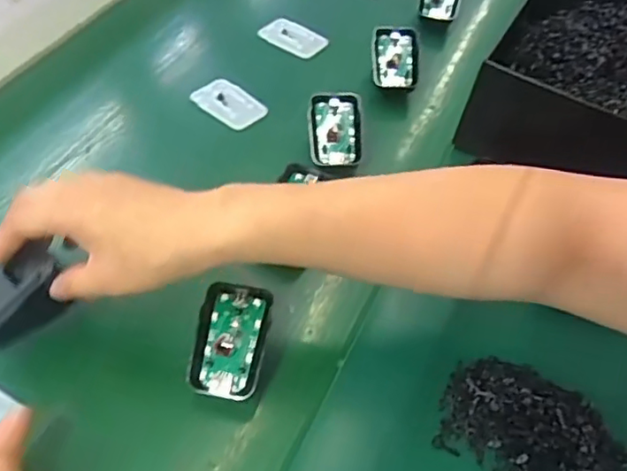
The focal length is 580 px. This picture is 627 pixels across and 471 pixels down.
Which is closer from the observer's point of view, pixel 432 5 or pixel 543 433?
pixel 543 433

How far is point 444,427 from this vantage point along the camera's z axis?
357mm

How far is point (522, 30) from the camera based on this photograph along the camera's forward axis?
525mm

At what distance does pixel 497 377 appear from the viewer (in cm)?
37.8

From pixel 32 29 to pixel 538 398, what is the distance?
57.6 centimetres

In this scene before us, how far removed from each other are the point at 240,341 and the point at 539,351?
201 millimetres

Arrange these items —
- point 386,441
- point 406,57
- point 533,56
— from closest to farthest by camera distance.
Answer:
point 386,441
point 533,56
point 406,57

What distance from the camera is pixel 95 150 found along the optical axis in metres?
0.502

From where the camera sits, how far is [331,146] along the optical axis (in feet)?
1.627

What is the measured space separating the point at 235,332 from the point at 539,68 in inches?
12.97

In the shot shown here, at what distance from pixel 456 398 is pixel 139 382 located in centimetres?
20.7

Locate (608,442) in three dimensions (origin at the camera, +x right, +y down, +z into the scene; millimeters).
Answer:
(183, 128, 358)

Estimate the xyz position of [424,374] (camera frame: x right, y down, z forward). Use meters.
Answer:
(0.072, 0.091, 0.379)

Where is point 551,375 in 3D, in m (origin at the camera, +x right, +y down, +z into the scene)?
(0.158, 0.093, 0.386)

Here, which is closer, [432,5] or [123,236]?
[123,236]

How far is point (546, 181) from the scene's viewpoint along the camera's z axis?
1.020 feet

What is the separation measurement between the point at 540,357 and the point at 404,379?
0.314 ft

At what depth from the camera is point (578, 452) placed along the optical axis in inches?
13.62

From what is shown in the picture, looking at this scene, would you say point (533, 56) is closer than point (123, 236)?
No

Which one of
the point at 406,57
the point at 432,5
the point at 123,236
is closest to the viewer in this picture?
the point at 123,236

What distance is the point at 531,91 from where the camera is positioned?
45.1 centimetres

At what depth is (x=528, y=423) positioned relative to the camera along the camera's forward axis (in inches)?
13.82

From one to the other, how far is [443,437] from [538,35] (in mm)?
353
